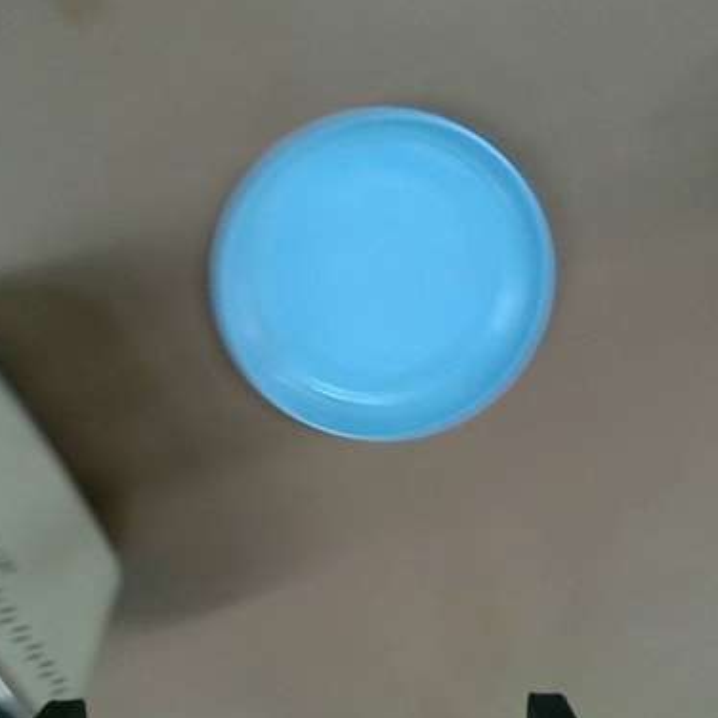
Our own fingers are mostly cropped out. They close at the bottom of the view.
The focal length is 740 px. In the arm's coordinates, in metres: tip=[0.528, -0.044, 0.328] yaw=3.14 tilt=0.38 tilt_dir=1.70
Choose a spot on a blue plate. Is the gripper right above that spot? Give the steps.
Blue plate: at (382, 272)
Spot straight below the gripper: (311, 297)
Offset right in the image ≈ 0.044 m
Offset up in the image ≈ 0.013 m
Image right, in the arm's axes = (cos(yaw), sin(yaw)) = (cos(3.14), sin(3.14)) = (-1.000, 0.002)
Image up, in the arm's axes = (-sin(yaw), cos(yaw)) = (-0.002, -1.000)
Move = offset right × image right + offset up × image up = 0.044 × (-1.000, 0.002) + 0.013 × (-0.002, -1.000) = (-0.044, -0.013) m
New position = tip + move = (0.528, -0.044) + (-0.044, -0.013) = (0.484, -0.057) m
Distance to move = √((-0.044)² + (-0.013)²) = 0.046 m
Lined up (within 0.02 m)? 0.046 ≥ 0.02, so no
